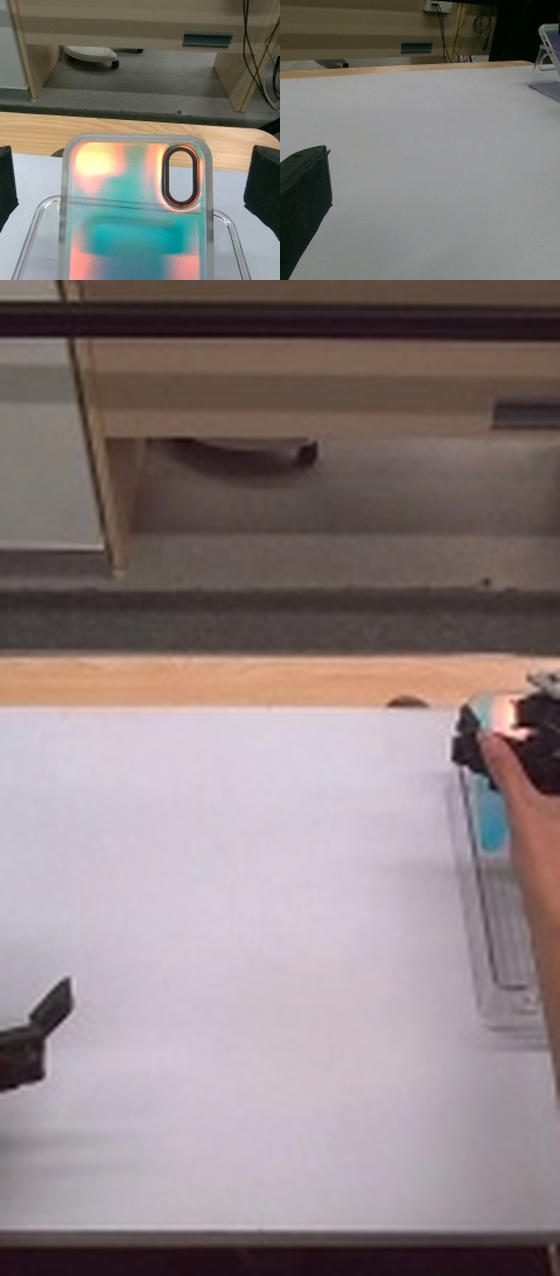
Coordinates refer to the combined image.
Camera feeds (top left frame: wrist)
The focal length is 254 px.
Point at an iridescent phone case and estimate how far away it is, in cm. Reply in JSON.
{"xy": [135, 210], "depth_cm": 12.9}
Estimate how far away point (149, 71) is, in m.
1.743
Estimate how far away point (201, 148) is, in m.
0.127
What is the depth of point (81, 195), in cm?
13.0
